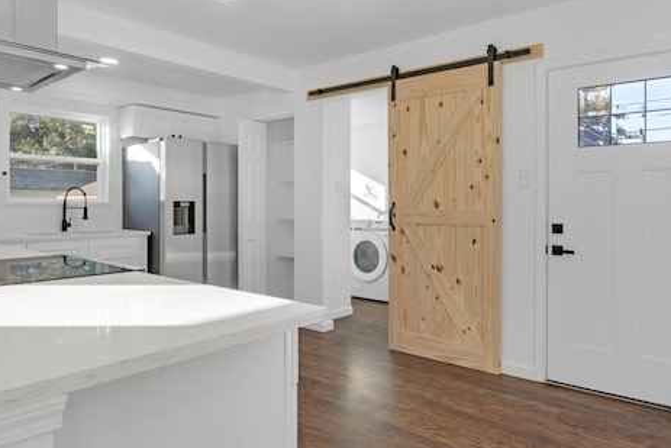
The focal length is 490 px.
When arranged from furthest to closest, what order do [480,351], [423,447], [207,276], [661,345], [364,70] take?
1. [207,276]
2. [364,70]
3. [480,351]
4. [661,345]
5. [423,447]

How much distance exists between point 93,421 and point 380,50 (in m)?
3.56

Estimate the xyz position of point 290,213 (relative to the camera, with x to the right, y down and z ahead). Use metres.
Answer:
(-0.49, -0.11, 5.42)

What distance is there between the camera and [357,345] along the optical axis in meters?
4.03

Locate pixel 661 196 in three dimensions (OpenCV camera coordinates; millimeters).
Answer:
(1832, -156, 2754)

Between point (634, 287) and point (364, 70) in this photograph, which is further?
point (364, 70)

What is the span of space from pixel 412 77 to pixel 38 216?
3541 mm

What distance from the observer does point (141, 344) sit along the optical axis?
3.37 ft

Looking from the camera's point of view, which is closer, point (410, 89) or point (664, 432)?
point (664, 432)

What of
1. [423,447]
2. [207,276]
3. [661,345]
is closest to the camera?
[423,447]

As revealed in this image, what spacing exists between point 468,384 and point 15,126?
434 centimetres

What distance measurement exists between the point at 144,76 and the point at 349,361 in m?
3.32

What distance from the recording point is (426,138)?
366 cm

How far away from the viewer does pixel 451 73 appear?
139 inches

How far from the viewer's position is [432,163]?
363cm

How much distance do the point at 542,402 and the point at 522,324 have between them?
0.56 metres

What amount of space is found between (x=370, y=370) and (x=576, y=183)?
71.5 inches

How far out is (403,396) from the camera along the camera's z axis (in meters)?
2.95

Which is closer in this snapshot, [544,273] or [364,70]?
[544,273]

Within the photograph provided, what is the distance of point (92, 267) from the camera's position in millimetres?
2117

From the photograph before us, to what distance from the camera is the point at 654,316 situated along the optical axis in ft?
9.18

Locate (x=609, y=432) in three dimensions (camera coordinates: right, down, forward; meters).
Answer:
(1.36, 1.04, 2.47)

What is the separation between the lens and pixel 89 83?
15.4 ft
